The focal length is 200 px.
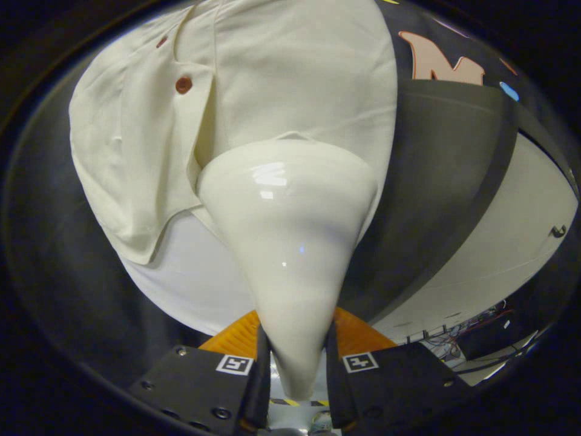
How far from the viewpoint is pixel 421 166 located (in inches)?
4.04

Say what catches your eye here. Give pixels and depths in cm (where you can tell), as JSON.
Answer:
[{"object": "cream shirt", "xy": [284, 79], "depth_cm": 8.7}, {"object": "brown button", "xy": [183, 84]}, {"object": "dark panel", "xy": [442, 181], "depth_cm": 10.2}, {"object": "white board", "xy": [187, 284], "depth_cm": 18.3}, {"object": "glossy white garment steamer", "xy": [287, 230], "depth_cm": 10.5}]

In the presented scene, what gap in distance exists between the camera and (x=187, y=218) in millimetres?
148

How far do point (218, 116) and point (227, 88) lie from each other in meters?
0.023

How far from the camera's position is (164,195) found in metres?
0.135

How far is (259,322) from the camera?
11.2 cm

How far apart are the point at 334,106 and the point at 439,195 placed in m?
0.098

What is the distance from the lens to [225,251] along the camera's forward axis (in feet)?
0.518

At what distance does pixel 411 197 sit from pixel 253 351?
14.6 centimetres

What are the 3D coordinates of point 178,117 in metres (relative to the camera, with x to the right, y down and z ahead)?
(-0.079, -0.080, 0.101)

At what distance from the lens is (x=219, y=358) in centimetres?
6.1

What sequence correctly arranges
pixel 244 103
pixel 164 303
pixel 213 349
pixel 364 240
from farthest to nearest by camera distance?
1. pixel 164 303
2. pixel 364 240
3. pixel 244 103
4. pixel 213 349

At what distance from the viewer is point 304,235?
105 millimetres

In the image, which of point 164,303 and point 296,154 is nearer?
point 296,154

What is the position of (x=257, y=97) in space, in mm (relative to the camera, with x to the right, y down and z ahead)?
(-21, -85, 96)

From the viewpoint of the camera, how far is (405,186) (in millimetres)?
112

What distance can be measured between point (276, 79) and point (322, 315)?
16.2cm

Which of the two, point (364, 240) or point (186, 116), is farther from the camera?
point (364, 240)
